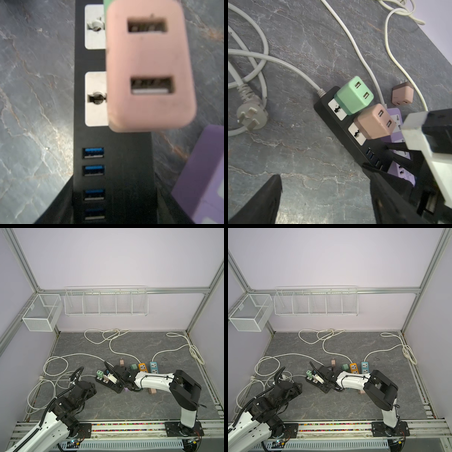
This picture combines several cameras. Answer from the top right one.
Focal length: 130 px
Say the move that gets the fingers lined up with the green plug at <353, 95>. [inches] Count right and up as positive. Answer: 1.7, 1.1
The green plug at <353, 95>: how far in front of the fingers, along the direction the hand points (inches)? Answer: 3.8
